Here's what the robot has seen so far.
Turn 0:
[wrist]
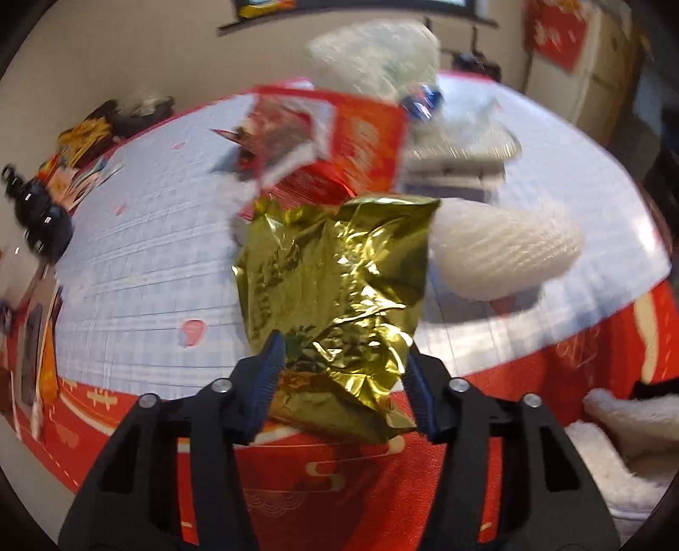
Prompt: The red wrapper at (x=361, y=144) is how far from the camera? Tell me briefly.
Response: Estimated at 6 in.

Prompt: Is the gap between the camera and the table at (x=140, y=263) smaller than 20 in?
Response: Yes.

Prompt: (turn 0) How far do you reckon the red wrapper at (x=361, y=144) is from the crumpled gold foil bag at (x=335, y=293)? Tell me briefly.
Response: ~4 in

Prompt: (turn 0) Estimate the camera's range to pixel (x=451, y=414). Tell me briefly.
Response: 3 in or so.

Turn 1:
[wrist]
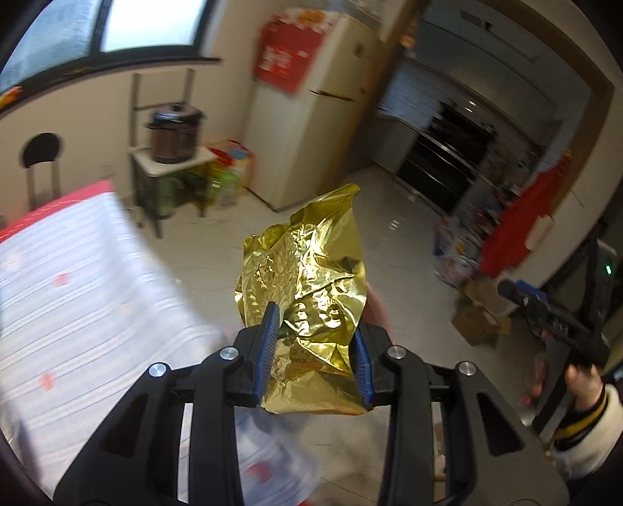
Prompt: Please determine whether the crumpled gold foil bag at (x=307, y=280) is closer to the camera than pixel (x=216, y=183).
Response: Yes.

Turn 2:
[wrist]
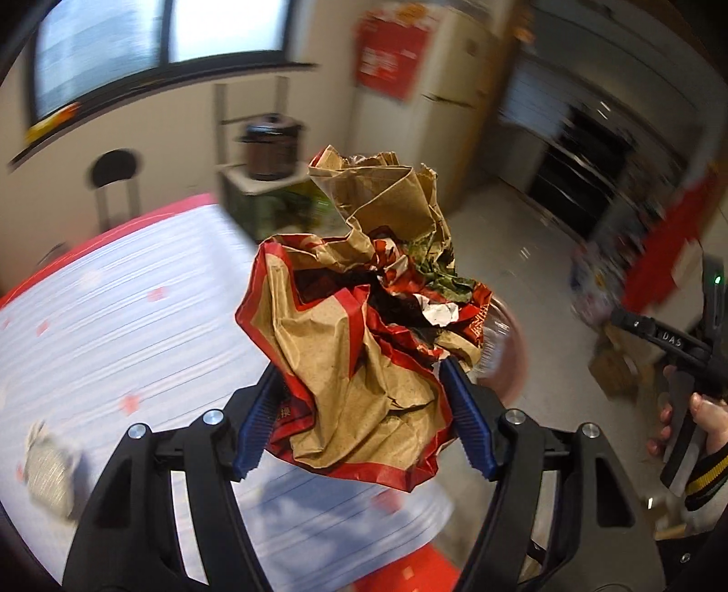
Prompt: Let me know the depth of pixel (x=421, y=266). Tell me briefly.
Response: Close to 5 in.

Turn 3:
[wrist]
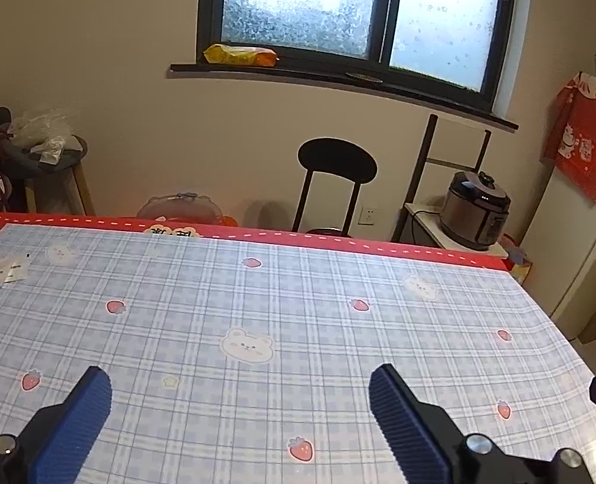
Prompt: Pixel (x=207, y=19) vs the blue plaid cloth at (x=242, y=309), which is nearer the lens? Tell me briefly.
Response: The blue plaid cloth at (x=242, y=309), by the look of it.

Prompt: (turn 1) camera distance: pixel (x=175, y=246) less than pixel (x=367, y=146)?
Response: Yes.

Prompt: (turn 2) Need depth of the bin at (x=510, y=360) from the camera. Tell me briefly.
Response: Estimated at 16 in.

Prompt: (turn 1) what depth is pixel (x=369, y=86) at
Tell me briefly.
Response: Estimated at 53 in.

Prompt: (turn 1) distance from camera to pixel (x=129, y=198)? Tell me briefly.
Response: That's 46 in.

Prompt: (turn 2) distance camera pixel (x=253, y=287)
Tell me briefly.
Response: 3 in.

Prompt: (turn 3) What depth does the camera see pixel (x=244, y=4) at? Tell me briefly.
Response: Around 45 in.

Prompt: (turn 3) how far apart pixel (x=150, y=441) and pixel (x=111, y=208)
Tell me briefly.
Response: The distance is about 48 in.

